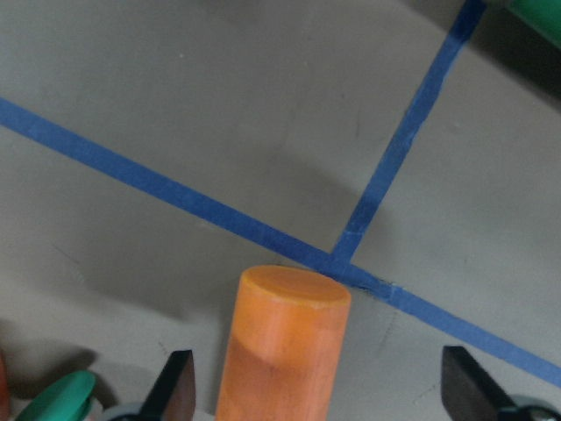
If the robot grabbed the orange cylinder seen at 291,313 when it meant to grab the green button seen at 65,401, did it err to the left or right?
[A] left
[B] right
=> [B]
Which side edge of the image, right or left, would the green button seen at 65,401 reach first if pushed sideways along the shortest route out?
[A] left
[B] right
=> [A]
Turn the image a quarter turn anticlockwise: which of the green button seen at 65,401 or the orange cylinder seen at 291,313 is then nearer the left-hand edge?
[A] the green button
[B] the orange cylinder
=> [B]
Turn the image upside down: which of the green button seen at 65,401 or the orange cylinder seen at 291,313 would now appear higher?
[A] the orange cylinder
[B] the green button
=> [B]
